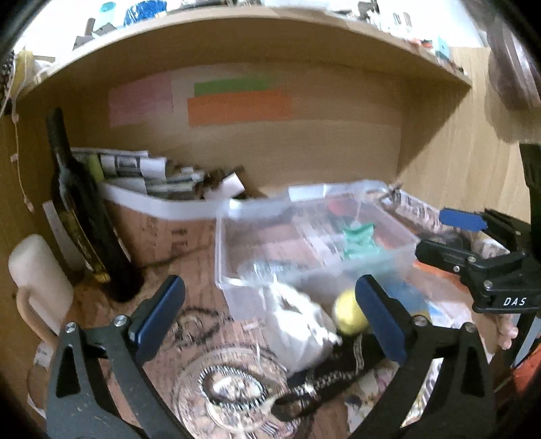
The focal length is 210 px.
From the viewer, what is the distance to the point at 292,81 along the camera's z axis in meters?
0.351

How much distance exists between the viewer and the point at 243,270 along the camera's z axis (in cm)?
24.1

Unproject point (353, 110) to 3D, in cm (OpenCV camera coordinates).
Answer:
(18.9, -24.8, 40.3)

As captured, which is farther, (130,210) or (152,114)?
(152,114)

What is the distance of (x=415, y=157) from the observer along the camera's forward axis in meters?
0.421

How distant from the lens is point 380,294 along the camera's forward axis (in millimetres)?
86

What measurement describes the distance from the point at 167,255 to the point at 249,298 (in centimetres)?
17.2

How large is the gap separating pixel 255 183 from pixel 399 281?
34.1 cm

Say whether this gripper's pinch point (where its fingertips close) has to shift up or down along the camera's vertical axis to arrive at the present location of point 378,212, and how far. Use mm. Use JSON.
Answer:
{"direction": "up", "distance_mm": 43}

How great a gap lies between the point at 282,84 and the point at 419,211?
0.445 metres

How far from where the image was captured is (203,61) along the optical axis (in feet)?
0.913

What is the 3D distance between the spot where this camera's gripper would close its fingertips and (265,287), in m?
0.070

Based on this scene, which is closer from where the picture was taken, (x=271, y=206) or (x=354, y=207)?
(x=271, y=206)

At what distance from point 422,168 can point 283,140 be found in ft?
1.157

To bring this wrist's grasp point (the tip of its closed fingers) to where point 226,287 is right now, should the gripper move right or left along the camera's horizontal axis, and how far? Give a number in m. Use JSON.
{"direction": "left", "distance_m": 0.041}

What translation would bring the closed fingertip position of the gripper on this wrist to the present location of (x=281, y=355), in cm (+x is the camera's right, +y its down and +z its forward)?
(0.9, 7.2, 0.5)

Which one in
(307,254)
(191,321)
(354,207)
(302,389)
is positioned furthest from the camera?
(354,207)

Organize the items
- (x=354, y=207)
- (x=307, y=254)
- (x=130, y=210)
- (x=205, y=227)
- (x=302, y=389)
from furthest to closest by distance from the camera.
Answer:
(x=354, y=207) → (x=307, y=254) → (x=205, y=227) → (x=130, y=210) → (x=302, y=389)

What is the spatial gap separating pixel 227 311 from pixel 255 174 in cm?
29.1

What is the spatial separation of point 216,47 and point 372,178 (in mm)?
472

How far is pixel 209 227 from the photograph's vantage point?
31.1 centimetres

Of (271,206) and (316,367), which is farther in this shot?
(271,206)

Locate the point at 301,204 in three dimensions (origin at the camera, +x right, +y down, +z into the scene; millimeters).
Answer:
(57, -25, 383)

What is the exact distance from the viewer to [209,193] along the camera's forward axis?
1.176 ft

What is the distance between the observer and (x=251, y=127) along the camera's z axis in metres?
0.386

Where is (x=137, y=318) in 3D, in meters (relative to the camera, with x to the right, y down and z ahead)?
(-0.057, 0.043, 0.067)

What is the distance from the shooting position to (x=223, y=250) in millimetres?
253
